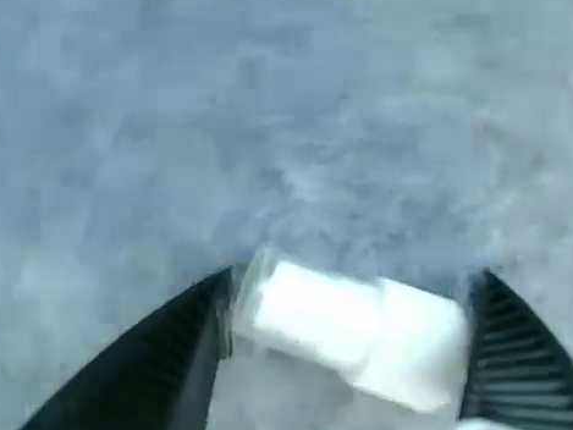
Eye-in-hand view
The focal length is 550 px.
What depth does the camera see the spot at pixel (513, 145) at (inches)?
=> About 4.2 in.
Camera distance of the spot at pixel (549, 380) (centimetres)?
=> Around 9.4 cm.
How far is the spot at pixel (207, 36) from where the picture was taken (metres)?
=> Roughly 0.096 m.
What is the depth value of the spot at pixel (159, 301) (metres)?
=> It's roughly 0.117 m from the lens.
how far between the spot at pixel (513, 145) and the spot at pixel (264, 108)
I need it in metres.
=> approx 0.047 m
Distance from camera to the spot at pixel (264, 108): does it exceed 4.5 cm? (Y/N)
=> Y
